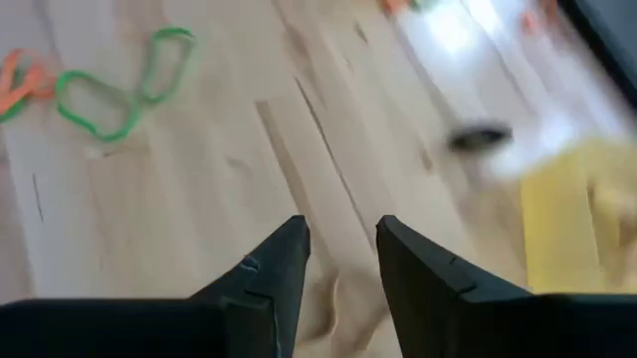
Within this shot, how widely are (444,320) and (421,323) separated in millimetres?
11

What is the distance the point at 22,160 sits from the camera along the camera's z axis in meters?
0.227

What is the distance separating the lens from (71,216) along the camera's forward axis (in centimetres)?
22.2

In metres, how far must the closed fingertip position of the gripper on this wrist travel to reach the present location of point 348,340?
0.160

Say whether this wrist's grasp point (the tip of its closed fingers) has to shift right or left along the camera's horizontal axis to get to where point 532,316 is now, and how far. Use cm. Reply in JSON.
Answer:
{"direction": "right", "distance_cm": 1.8}

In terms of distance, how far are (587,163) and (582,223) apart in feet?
0.236

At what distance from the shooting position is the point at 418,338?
7.5 centimetres

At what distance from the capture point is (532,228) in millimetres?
281

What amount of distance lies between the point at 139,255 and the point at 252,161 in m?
0.104

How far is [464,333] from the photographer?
5.7 cm

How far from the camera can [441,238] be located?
27.3cm

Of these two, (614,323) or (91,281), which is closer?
(614,323)

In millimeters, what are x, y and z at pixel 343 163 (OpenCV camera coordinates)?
(23, -11, 276)

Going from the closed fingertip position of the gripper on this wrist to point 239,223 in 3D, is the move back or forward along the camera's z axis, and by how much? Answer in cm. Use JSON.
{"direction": "forward", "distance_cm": 13.5}

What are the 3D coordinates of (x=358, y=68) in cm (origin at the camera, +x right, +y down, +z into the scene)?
(4.0, -10.4, 31.1)

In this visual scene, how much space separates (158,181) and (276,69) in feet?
0.456

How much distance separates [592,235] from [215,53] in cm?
32.9

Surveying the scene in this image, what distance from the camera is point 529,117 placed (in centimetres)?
33.4

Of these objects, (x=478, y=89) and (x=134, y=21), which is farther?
(x=478, y=89)

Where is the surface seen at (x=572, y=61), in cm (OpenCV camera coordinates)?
(30.1, -13.5, 37.6)

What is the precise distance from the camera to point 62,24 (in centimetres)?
26.4

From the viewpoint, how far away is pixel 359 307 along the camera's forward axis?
24.2cm

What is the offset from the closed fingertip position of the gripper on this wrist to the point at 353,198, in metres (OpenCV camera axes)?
(0.020, 0.000, 0.159)

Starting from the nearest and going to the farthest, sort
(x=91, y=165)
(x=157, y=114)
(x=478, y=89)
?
(x=91, y=165) → (x=157, y=114) → (x=478, y=89)

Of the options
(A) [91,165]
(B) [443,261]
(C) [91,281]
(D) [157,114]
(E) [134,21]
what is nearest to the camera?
(B) [443,261]

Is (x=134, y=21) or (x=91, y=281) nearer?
(x=91, y=281)

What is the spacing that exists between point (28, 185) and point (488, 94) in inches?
15.92
